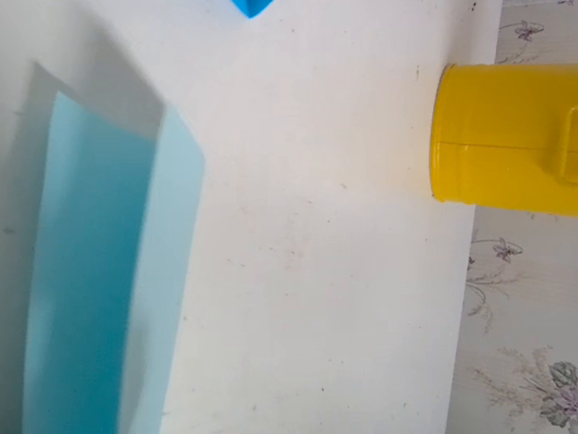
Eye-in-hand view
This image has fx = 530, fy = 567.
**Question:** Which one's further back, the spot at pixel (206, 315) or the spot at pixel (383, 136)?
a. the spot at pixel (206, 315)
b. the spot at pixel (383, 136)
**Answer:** b

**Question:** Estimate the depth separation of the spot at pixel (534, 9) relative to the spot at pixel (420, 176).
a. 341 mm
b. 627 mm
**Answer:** a

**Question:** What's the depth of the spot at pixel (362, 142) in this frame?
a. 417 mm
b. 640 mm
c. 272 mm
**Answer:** c

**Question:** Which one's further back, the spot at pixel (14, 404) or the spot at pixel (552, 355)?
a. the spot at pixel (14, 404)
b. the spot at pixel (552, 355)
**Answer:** b

